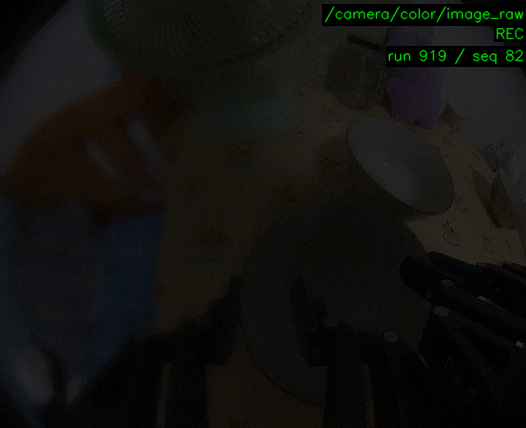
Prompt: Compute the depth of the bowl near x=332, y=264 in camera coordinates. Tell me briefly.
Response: Looks like 13.5cm.

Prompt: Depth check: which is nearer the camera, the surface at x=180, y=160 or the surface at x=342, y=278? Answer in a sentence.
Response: The surface at x=342, y=278 is closer to the camera.

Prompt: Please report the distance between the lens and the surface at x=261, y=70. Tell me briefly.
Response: 29.7cm or so.

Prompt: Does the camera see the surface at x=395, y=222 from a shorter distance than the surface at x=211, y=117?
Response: Yes.

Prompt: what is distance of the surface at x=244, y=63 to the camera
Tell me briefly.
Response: Approximately 14.8cm.

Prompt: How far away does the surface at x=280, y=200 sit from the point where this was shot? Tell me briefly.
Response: Somewhere near 20.7cm.

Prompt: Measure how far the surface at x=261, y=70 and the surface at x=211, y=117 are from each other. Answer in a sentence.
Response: It comes to 16.1cm.

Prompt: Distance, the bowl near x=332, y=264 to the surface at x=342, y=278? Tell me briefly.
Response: About 1.4cm, straight-line.

